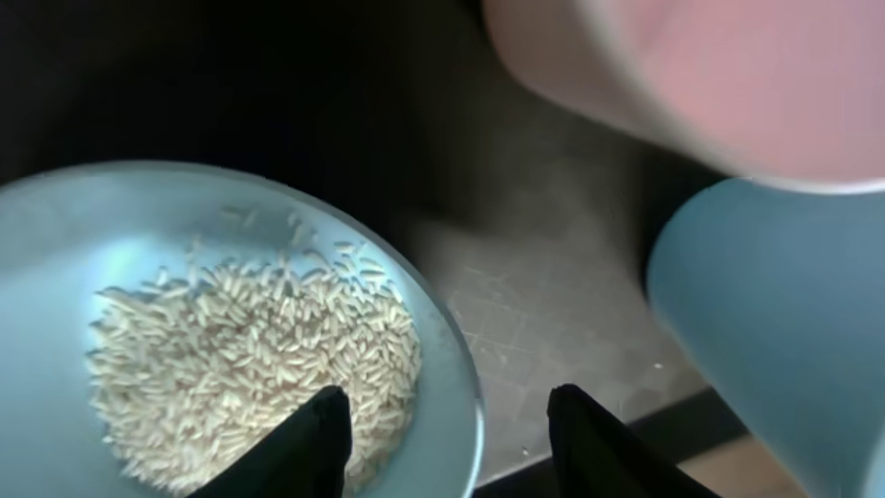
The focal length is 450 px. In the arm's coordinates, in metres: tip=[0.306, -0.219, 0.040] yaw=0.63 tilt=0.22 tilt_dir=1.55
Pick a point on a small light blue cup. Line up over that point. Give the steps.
Small light blue cup: pixel (775, 318)
Spot straight below the gripper: (429, 347)
Error right in the image ≈ 0.063 m
Error up in the image ≈ 0.023 m
Image right, in the arm's axes = (cos(yaw), sin(yaw)) = (cos(0.63), sin(0.63)) = (0.808, 0.589)
Image up, in the arm's axes = (-sin(yaw), cos(yaw)) = (-0.589, 0.808)
Move = error right × image right + error up × image up = 0.063 × (0.808, 0.589) + 0.023 × (-0.589, 0.808) = (0.037, 0.056) m
New position = tip + move = (0.306, -0.219) + (0.037, 0.056) = (0.343, -0.163) m
Length of the move = √(0.037² + 0.056²) = 0.067 m
Already lined up (within 0.02 m)? 0.067 ≥ 0.02, so no
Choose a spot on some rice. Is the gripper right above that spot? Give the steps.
Rice: pixel (250, 352)
Spot straight below the gripper: (429, 347)
Error right in the image ≈ -0.048 m
Error up in the image ≈ -0.002 m
Image right, in the arm's axes = (cos(yaw), sin(yaw)) = (cos(0.63), sin(0.63)) = (0.808, 0.589)
Image up, in the arm's axes = (-sin(yaw), cos(yaw)) = (-0.589, 0.808)
Move = error right × image right + error up × image up = -0.048 × (0.808, 0.589) + (-0.002) × (-0.589, 0.808) = (-0.038, -0.030) m
New position = tip + move = (0.306, -0.219) + (-0.038, -0.030) = (0.268, -0.249) m
Length of the move = √((-0.038)² + (-0.030)²) = 0.048 m
Lined up (within 0.02 m)? 0.048 ≥ 0.02, so no
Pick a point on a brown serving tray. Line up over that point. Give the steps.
Brown serving tray: pixel (553, 318)
Spot straight below the gripper: (429, 347)
Error right in the image ≈ 0.043 m
Error up in the image ≈ -0.003 m
Image right, in the arm's axes = (cos(yaw), sin(yaw)) = (cos(0.63), sin(0.63)) = (0.808, 0.589)
Image up, in the arm's axes = (-sin(yaw), cos(yaw)) = (-0.589, 0.808)
Move = error right × image right + error up × image up = 0.043 × (0.808, 0.589) + (-0.003) × (-0.589, 0.808) = (0.037, 0.023) m
New position = tip + move = (0.306, -0.219) + (0.037, 0.023) = (0.343, -0.196) m
Length of the move = √(0.037² + 0.023²) = 0.044 m
Already lined up (within 0.02 m)? 0.044 ≥ 0.02, so no
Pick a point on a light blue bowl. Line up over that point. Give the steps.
Light blue bowl: pixel (83, 235)
Spot straight below the gripper: (429, 347)
Error right in the image ≈ -0.080 m
Error up in the image ≈ 0.033 m
Image right, in the arm's axes = (cos(yaw), sin(yaw)) = (cos(0.63), sin(0.63)) = (0.808, 0.589)
Image up, in the arm's axes = (-sin(yaw), cos(yaw)) = (-0.589, 0.808)
Move = error right × image right + error up × image up = -0.080 × (0.808, 0.589) + 0.033 × (-0.589, 0.808) = (-0.084, -0.020) m
New position = tip + move = (0.306, -0.219) + (-0.084, -0.020) = (0.222, -0.239) m
Length of the move = √((-0.084)² + (-0.020)²) = 0.086 m
Already lined up (within 0.02 m)? 0.086 ≥ 0.02, so no
